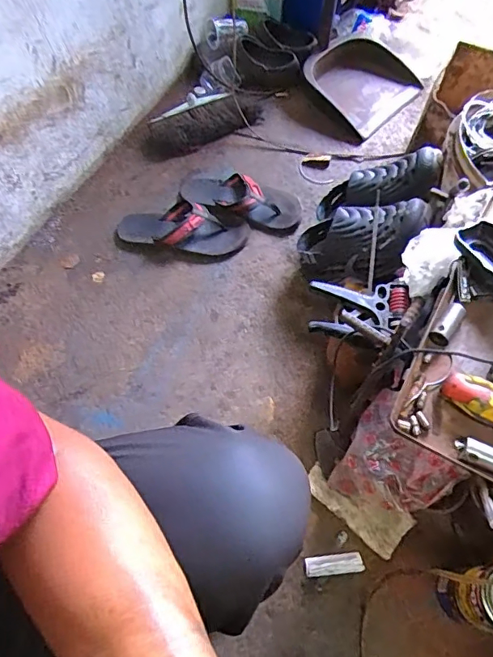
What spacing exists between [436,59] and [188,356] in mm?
1030

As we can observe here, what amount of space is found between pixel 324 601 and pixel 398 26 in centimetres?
132.0

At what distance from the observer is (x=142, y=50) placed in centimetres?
104.4

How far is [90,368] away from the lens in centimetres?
85.5

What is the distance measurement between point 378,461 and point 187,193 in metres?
0.697

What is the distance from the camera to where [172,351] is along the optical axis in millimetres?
874

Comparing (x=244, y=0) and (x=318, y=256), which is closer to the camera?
(x=318, y=256)

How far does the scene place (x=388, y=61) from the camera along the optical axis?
1238 millimetres

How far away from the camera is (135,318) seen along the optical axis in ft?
3.000

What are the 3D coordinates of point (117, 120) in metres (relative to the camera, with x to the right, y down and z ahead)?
(-0.291, -0.471, 1.101)

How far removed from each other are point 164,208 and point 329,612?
2.581 ft

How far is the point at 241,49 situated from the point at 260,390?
839 mm

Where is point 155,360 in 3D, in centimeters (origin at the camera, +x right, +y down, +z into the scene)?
(-16.2, 5.7, 86.6)

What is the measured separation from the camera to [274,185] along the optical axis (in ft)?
3.427

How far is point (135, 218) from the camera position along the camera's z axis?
3.327ft

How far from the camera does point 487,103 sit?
2.447ft

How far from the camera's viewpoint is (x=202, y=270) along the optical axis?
967 mm

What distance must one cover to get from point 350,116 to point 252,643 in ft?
3.543

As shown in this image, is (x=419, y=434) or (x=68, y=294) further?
(x=68, y=294)

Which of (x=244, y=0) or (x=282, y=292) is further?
(x=244, y=0)

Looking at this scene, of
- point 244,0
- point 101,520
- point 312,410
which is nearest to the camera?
point 101,520

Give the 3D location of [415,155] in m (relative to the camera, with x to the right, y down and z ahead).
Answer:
(0.282, -0.288, 0.789)

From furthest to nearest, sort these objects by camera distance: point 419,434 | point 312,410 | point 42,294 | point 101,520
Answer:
point 42,294, point 312,410, point 419,434, point 101,520
